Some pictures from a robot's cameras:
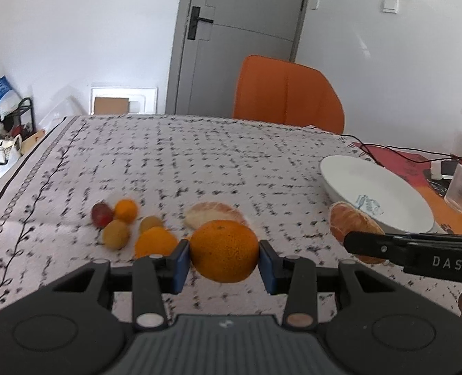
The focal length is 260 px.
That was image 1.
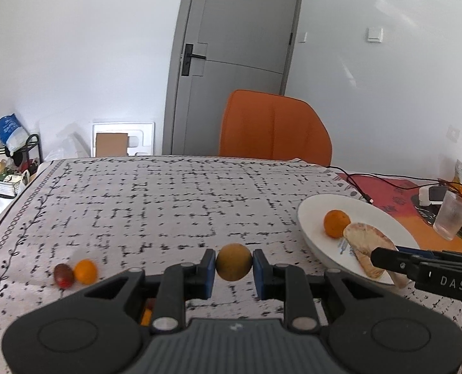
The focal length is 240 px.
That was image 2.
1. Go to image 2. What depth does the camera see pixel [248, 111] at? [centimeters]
78.3 cm.
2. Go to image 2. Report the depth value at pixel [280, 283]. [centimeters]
9.6 cm.
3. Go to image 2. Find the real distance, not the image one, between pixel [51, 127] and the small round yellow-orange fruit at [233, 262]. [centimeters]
189.1 cm.
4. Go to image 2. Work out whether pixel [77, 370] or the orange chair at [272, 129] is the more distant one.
The orange chair at [272, 129].
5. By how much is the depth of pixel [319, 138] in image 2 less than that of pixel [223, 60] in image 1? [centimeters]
72.4 cm.
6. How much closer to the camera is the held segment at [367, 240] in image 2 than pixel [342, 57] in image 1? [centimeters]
104.0 cm.
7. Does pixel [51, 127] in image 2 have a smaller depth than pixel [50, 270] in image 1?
No.
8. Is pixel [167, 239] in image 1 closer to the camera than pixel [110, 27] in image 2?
Yes.
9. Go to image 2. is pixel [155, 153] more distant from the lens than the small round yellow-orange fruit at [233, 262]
Yes.
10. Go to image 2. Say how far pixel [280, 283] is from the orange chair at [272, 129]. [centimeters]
82.4 cm.
